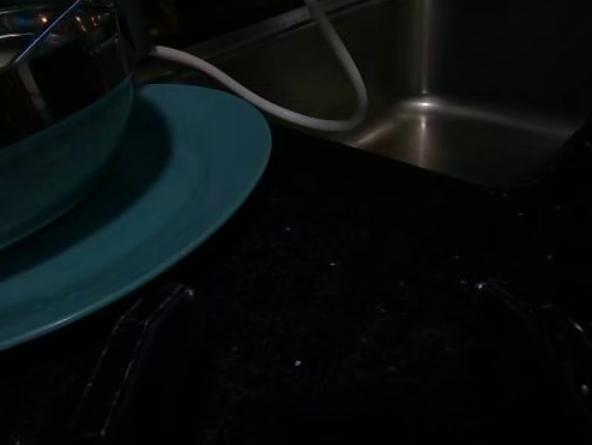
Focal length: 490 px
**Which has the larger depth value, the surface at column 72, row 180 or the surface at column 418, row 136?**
surface at column 418, row 136

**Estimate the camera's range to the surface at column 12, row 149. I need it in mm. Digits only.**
151

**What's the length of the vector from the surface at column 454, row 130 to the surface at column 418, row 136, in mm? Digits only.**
47

